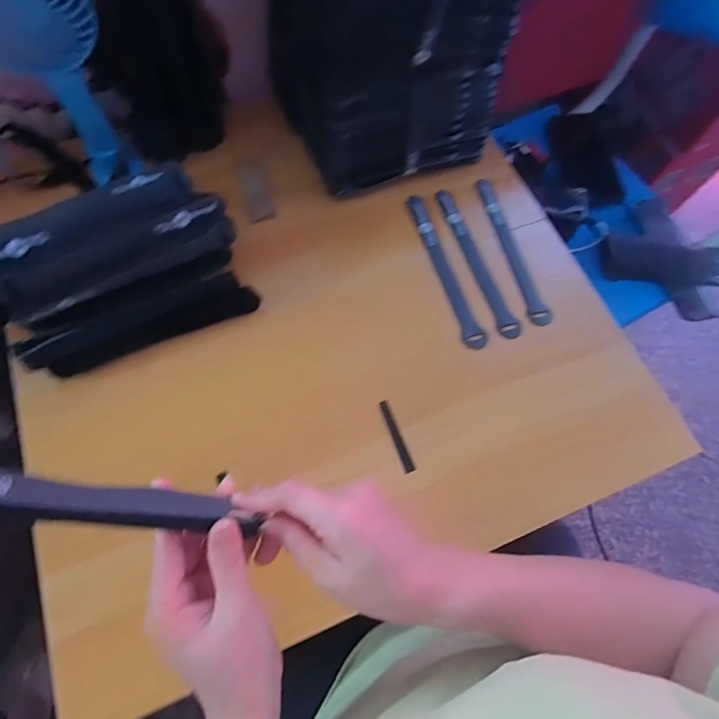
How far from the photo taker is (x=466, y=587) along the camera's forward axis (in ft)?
0.986

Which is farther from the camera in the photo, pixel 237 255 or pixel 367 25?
pixel 237 255

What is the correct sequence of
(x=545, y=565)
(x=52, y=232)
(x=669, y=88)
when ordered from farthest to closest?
(x=669, y=88) > (x=52, y=232) > (x=545, y=565)

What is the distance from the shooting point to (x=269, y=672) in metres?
0.255

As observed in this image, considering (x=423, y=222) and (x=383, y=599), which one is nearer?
(x=383, y=599)

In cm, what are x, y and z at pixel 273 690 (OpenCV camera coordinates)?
(-5.1, 19.5, 25.6)

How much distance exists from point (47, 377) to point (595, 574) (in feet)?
1.587

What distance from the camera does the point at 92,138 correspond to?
1.546ft

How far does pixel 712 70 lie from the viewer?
0.903 meters

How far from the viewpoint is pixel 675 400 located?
3.673 ft

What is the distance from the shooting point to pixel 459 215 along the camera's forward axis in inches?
20.66

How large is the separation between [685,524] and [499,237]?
2.900ft

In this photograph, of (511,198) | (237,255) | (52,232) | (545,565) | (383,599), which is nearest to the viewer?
(383,599)

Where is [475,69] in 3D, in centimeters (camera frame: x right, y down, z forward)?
(12.7, -31.8, 47.4)

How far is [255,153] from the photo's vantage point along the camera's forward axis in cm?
55.6

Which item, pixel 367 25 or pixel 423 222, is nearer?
pixel 367 25

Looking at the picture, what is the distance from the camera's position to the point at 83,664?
35.1 centimetres

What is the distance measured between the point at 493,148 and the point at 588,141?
48.6cm

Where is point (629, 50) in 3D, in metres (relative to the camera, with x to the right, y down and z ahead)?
(0.464, -0.531, 0.744)

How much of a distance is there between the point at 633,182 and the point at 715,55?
0.487 metres

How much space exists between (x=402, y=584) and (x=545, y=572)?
0.122 m

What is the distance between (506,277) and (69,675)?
1.786 ft

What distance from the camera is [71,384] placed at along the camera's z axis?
1.328 ft
